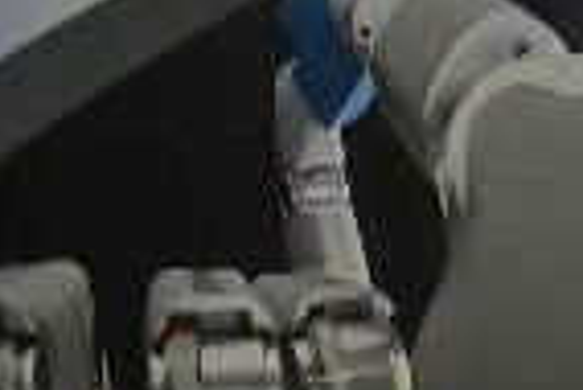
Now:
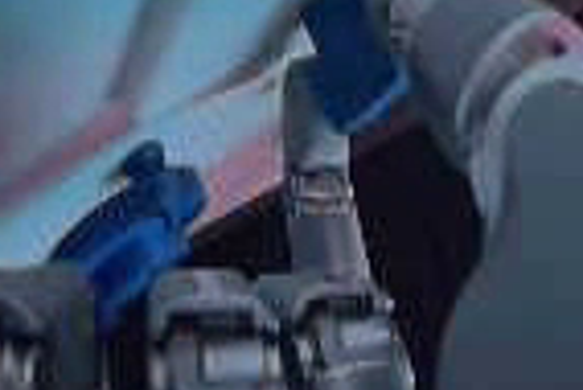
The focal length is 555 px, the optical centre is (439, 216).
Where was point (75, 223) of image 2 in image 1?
out of view
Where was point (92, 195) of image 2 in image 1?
out of view
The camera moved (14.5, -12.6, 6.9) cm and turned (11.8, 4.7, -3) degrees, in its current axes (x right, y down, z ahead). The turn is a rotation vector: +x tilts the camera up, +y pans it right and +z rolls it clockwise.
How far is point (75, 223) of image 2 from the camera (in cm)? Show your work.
In image 1: out of view, so can't triangulate
Estimated depth ≈ 15.3 cm
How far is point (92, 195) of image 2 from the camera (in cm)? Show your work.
In image 1: out of view, so can't triangulate
Estimated depth ≈ 14.6 cm
